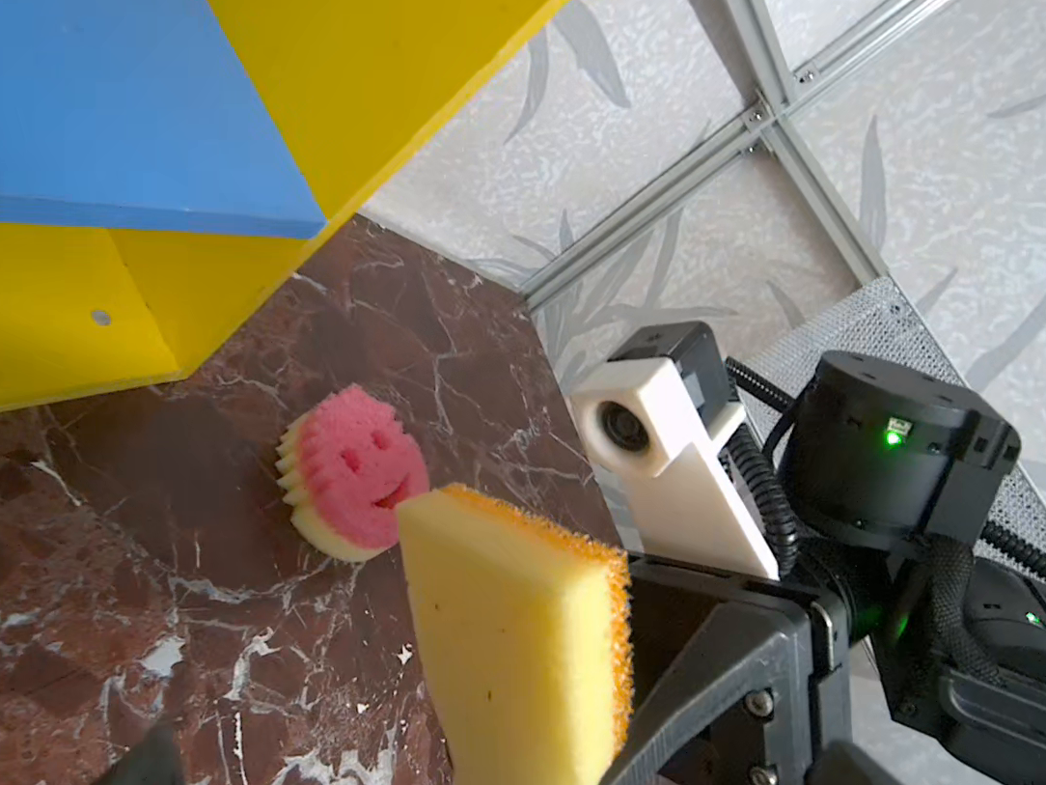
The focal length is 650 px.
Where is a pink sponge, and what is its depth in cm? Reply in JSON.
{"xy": [352, 464], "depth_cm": 41.8}
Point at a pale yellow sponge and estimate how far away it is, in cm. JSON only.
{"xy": [512, 585], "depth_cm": 15.3}
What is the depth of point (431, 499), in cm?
18.1
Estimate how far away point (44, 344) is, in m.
0.32
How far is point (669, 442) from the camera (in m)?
0.20
